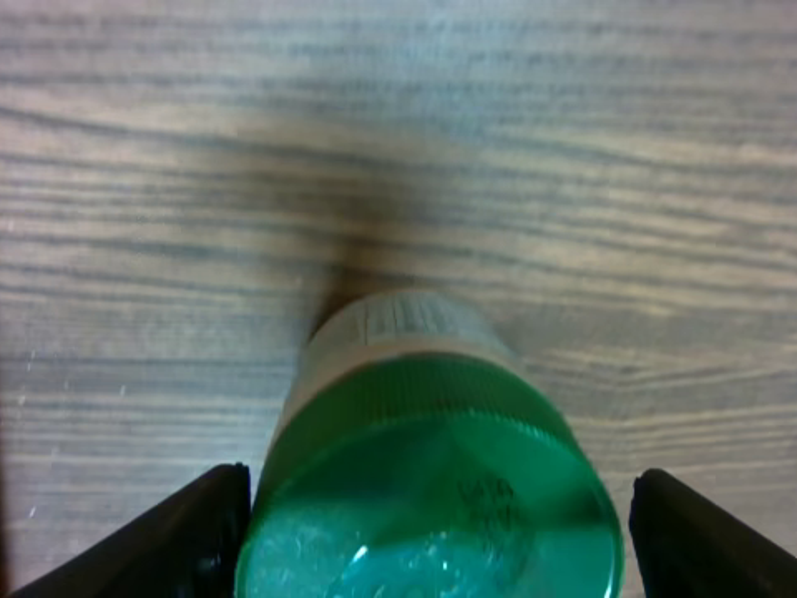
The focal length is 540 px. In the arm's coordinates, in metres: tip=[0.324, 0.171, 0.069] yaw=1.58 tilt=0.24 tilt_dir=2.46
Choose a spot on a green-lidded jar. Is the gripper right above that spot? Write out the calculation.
Green-lidded jar: at (434, 497)
Spot straight below the gripper: (444, 494)
Error right in the picture ≈ -0.005 m
Error up in the picture ≈ 0.012 m
Picture right, in the arm's axes = (cos(yaw), sin(yaw)) = (cos(1.58), sin(1.58)) = (-0.009, 1.000)
Picture up, in the arm's axes = (-sin(yaw), cos(yaw)) = (-1.000, -0.009)
Move = error right · picture right + error up · picture up = -0.005 · (-0.009, 1.000) + 0.012 · (-1.000, -0.009) = (-0.012, -0.005) m
New position = tip + move = (0.324, 0.171) + (-0.012, -0.005) = (0.312, 0.166) m
Length of the move = √((-0.012)² + (-0.005)²) = 0.013 m
Lined up (within 0.02 m)? 0.013 < 0.02, so yes
